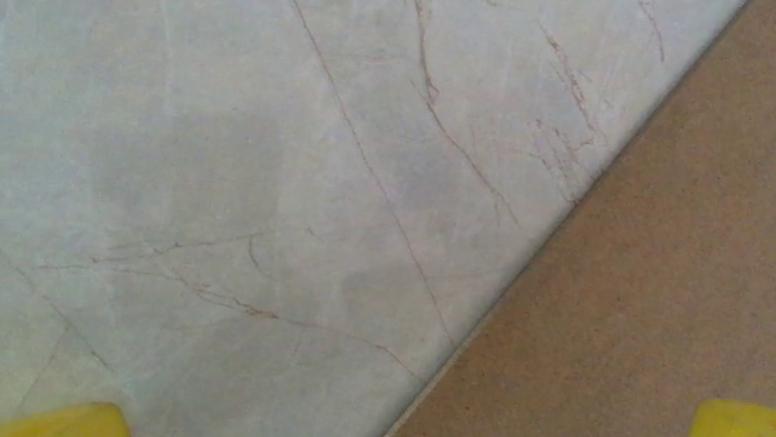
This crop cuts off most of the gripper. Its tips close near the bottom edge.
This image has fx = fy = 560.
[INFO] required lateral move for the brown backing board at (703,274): Right
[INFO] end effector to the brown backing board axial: 4 centimetres
